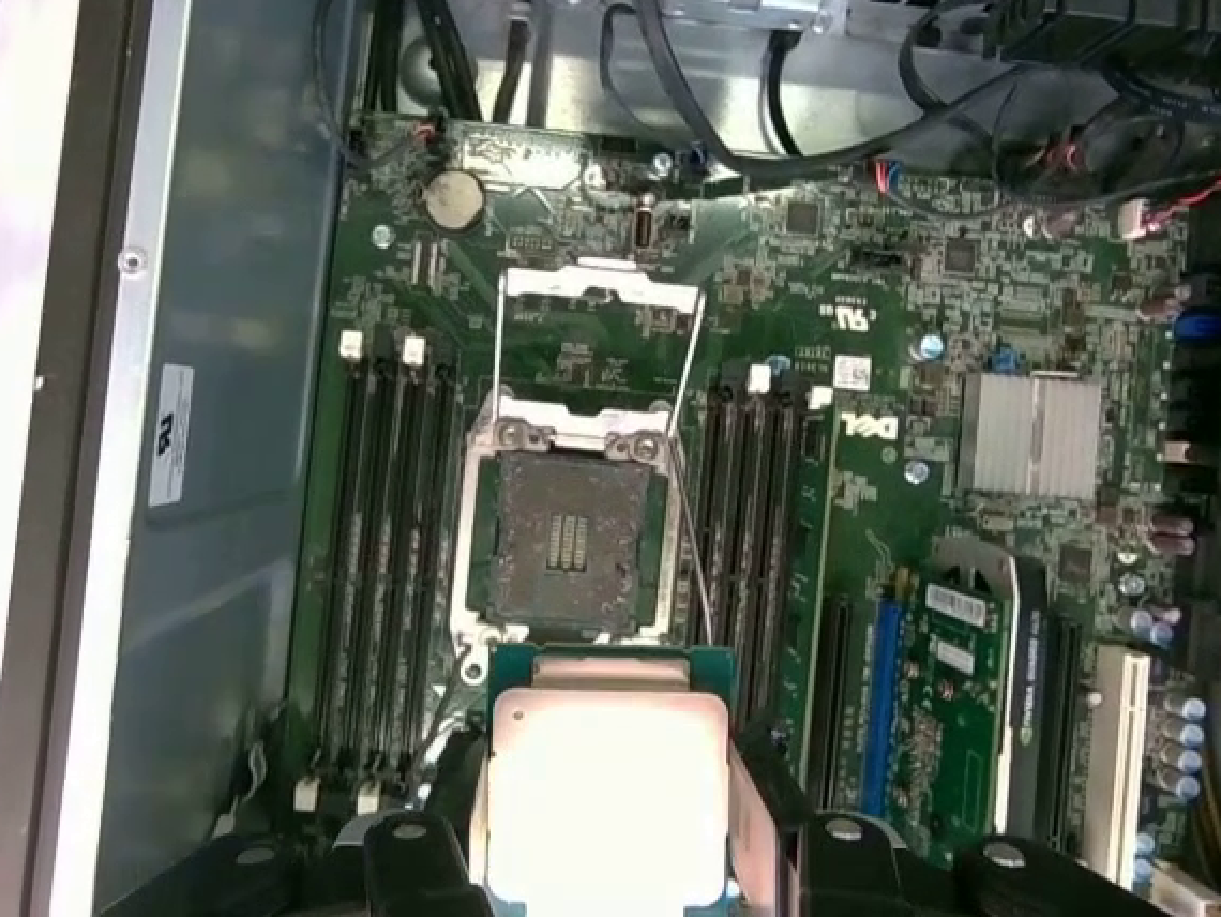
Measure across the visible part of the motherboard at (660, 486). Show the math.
True size ≈ 30.6 cm
Opposite edges: (314, 447), (1184, 547)
Size in the image = sqrt((1184 - 314)^2 + (547 - 447)^2) = 876 px
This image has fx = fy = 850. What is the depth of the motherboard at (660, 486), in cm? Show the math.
Distance from the camera = focal length * true size / size in the image = 850 * 30.6 / 876 = 29.7 cm
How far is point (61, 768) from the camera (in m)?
0.140
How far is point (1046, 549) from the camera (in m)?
0.302
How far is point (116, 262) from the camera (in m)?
0.143
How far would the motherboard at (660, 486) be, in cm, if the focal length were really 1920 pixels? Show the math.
Distance from the camera = focal length * true size / size in the image = 1920 * 30.6 / 876 = 67.1 cm
